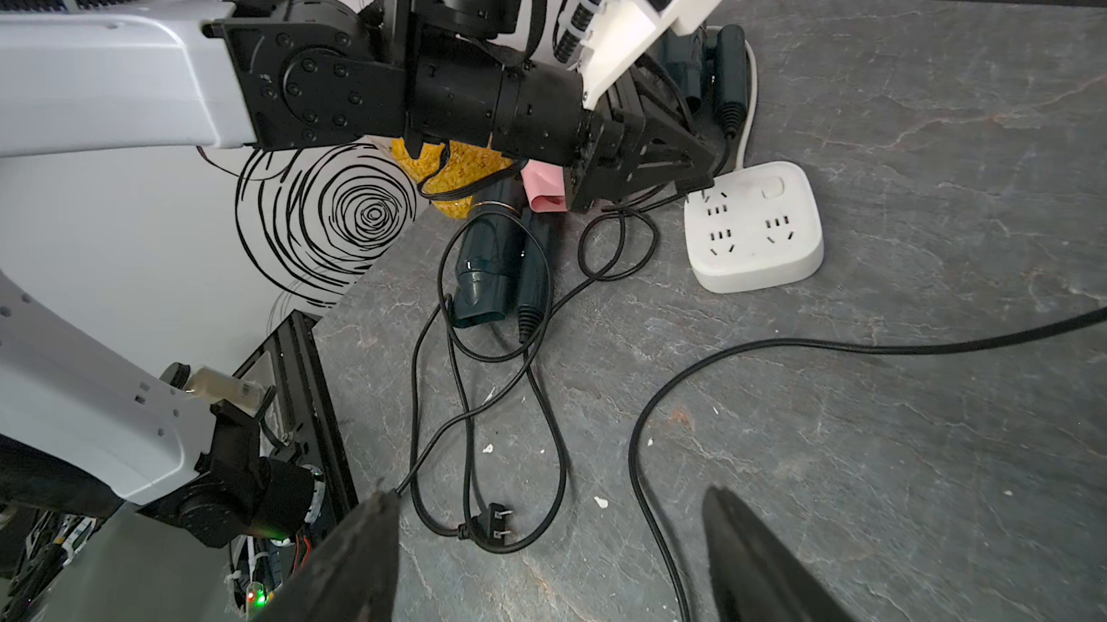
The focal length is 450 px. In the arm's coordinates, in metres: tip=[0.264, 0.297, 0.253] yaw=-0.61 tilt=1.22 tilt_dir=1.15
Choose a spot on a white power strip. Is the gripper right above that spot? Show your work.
White power strip: pixel (753, 222)
Going straight down, the gripper lands at: (737, 614)
Error right in the picture ≈ 0.076 m
Error up in the picture ≈ 0.230 m
Picture right, in the arm's axes = (cos(yaw), sin(yaw)) = (cos(-0.61), sin(-0.61)) = (0.820, -0.573)
Picture up, in the arm's axes = (-sin(yaw), cos(yaw)) = (0.573, 0.820)
Move = error right * picture right + error up * picture up = 0.076 * (0.820, -0.573) + 0.230 * (0.573, 0.820) = (0.194, 0.145) m
Target = tip + move = (0.264, 0.297) + (0.194, 0.145) = (0.458, 0.442) m
Length of the move = sqrt(0.194^2 + 0.145^2) = 0.242 m
Lined up (within 0.02 m)? 0.242 >= 0.02, so no
